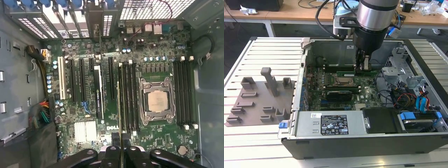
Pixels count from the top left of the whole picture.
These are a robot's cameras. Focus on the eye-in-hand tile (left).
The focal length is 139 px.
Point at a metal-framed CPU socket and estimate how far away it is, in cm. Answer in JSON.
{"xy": [157, 101], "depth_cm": 29.8}
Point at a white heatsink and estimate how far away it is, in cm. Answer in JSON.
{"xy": [84, 131], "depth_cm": 28.4}
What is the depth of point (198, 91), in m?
0.302
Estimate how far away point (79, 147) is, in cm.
29.2
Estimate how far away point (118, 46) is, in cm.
29.9
